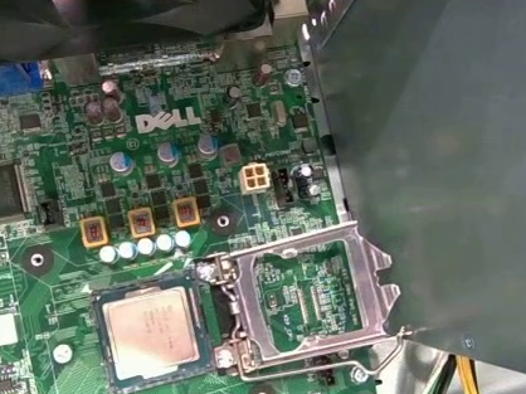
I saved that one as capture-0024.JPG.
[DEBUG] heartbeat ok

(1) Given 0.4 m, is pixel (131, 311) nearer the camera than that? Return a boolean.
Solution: true
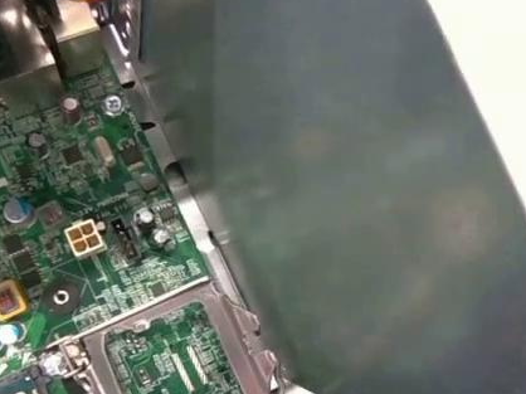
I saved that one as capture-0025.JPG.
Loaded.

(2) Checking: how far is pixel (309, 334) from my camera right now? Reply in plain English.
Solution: Judging by eye, pixel (309, 334) is 0.134 m from the camera.
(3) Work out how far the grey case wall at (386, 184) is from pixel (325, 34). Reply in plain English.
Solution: Taking depth into account, the grey case wall at (386, 184) and pixel (325, 34) are 0.023 m apart.
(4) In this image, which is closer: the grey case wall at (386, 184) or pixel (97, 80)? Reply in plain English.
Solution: Of pixel (97, 80) and the grey case wall at (386, 184), the one nearer the lens is the grey case wall at (386, 184).
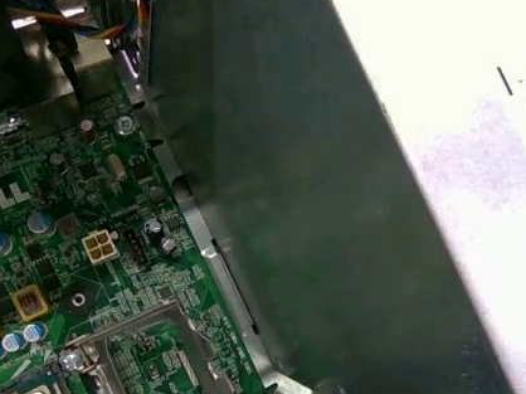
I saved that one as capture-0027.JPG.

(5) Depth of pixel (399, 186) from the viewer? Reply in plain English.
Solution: The depth of pixel (399, 186) is 0.072 m.
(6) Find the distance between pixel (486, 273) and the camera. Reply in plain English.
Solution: Measured from the camera, pixel (486, 273) is 0.067 m away.
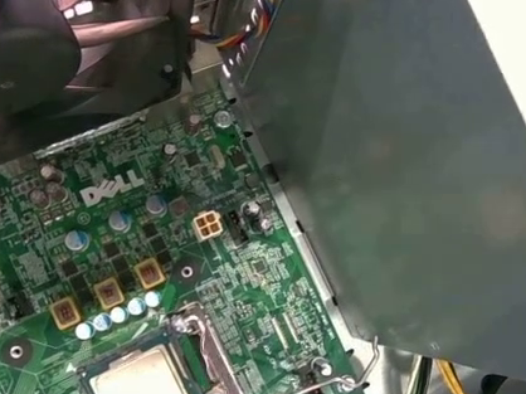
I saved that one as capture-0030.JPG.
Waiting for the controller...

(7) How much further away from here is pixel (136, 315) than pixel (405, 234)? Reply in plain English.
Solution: Along the optical axis, pixel (136, 315) is offset behind pixel (405, 234) by 0.055 m.
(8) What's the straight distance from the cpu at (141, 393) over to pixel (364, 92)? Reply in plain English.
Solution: The distance of the cpu at (141, 393) from pixel (364, 92) is about 0.144 m.
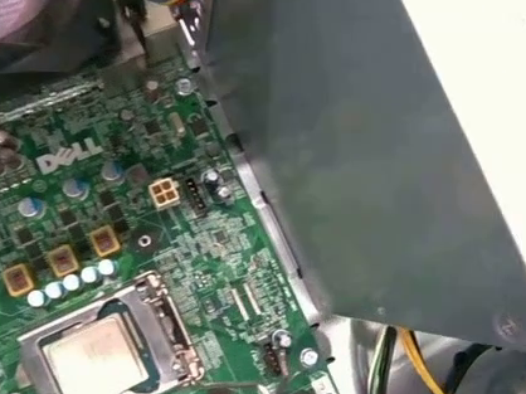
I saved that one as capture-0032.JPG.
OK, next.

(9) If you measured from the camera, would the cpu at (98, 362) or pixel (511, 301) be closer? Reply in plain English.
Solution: Of pixel (511, 301) and the cpu at (98, 362), the one nearer the lens is pixel (511, 301).
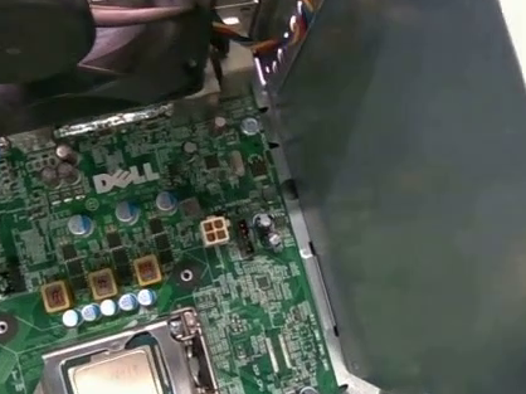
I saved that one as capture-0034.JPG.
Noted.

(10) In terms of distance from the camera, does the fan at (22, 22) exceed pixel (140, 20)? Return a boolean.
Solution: false
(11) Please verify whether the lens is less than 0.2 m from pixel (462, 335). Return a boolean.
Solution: true
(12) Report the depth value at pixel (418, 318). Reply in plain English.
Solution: Relative to the camera, pixel (418, 318) sits at a depth of 0.141 m.
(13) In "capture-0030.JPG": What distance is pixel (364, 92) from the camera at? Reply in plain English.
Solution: The camera sees pixel (364, 92) at a depth of 0.142 m.
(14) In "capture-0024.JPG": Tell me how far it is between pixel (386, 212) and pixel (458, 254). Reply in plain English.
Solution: Going straight from pixel (386, 212) to pixel (458, 254) covers 0.045 m.
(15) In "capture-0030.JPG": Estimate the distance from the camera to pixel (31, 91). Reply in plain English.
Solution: The depth of pixel (31, 91) is 0.128 m.
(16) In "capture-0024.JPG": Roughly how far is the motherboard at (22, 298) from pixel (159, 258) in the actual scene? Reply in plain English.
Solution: The real-world distance between the motherboard at (22, 298) and pixel (159, 258) is approximately 0.055 m.
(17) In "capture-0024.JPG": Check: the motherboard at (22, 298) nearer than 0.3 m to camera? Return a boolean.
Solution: true
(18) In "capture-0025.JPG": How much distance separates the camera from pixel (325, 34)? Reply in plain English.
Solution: Pixel (325, 34) lies at roughly 0.071 m from the camera.
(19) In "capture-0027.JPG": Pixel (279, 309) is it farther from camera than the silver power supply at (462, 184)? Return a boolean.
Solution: true
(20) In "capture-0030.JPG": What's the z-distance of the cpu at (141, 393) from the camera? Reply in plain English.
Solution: The picture puts the cpu at (141, 393) at a depth of 0.196 m.
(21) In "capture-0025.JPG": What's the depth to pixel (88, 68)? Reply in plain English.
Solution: From where the picture was taken, pixel (88, 68) is about 0.184 m away.
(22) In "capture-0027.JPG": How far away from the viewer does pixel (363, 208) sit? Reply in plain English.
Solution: Pixel (363, 208) lies at roughly 0.084 m from the camera.
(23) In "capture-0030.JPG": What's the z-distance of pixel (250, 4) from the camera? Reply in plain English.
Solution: Measured from the camera, pixel (250, 4) is 0.186 m away.
